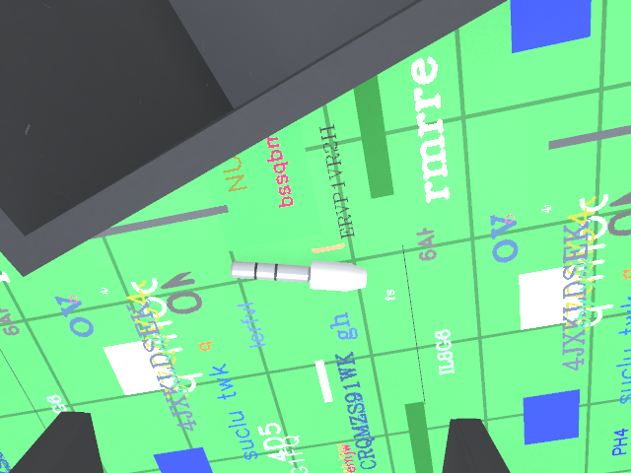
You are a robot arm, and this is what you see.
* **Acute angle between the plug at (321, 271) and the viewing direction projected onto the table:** 86 deg
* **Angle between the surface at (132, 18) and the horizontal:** 90 deg
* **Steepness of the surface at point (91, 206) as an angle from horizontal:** 0 deg
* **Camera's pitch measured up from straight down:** 22 deg
